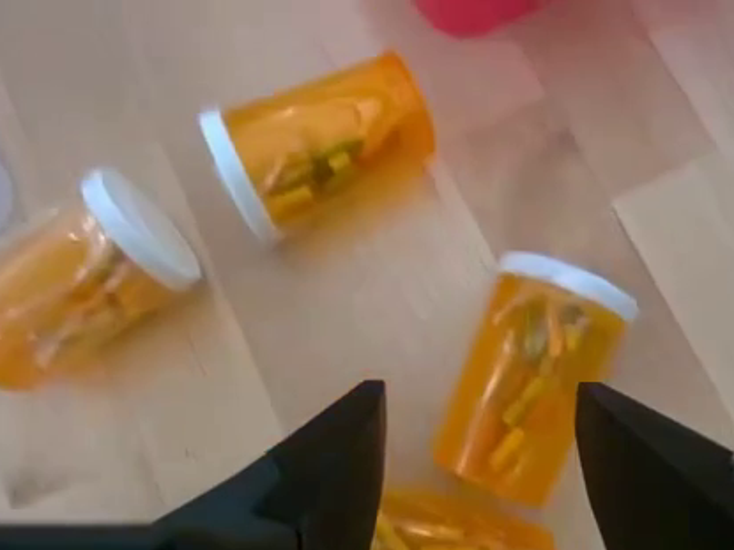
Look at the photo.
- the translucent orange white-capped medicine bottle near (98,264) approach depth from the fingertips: 6.7 centimeters
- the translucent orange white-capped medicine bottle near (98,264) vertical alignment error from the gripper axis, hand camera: 1.2 centimeters up
